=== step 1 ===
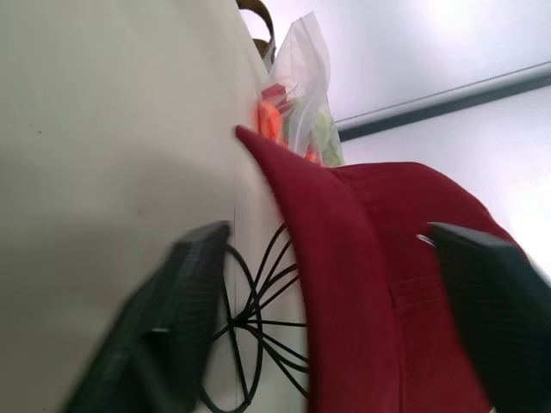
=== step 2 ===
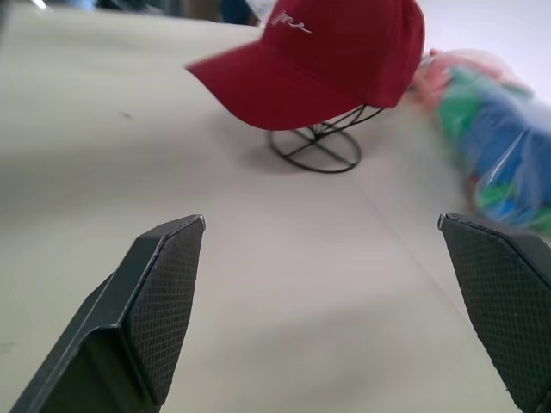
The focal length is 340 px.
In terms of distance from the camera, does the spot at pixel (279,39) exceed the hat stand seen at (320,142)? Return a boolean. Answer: False
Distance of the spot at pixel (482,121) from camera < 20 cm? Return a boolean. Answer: False
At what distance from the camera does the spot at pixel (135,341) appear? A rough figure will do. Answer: 6 cm.
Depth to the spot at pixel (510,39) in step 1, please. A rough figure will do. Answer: 79 cm.
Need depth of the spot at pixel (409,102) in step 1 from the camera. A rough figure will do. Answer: 85 cm.
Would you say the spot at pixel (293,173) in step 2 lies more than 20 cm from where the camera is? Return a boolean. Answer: True
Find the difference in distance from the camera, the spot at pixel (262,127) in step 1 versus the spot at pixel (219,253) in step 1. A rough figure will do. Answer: 32 cm.
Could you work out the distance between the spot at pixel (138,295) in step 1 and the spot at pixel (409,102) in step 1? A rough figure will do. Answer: 91 cm.
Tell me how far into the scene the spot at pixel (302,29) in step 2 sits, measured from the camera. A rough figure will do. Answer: 35 cm.
